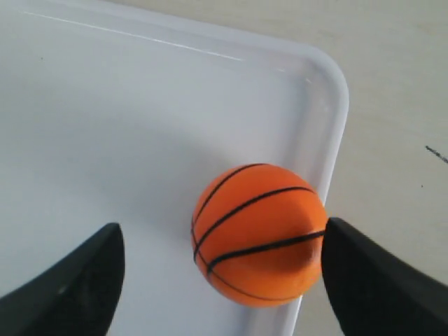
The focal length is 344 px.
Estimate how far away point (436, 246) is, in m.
0.168
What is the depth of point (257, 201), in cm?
13.0
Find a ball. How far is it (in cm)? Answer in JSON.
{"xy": [259, 235], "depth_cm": 12.4}
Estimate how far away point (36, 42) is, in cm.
21.3
